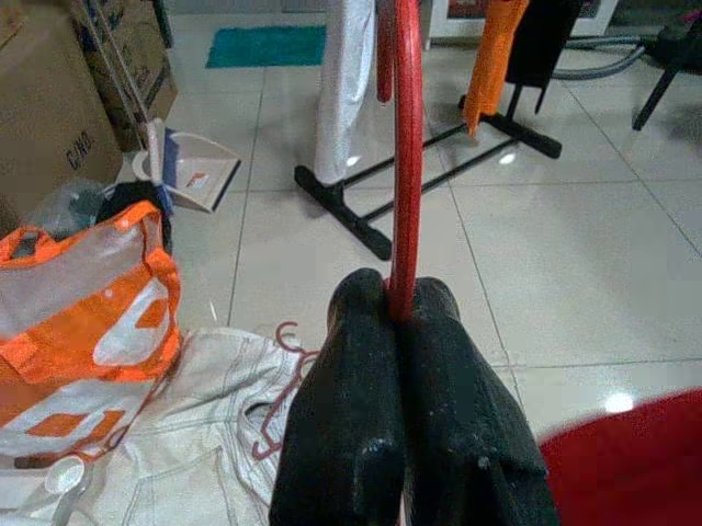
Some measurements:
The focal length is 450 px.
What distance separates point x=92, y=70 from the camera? 1056 mm
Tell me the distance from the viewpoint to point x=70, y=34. 960 mm
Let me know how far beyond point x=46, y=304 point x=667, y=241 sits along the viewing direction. 442 mm
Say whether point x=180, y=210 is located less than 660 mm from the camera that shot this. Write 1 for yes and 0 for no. 0
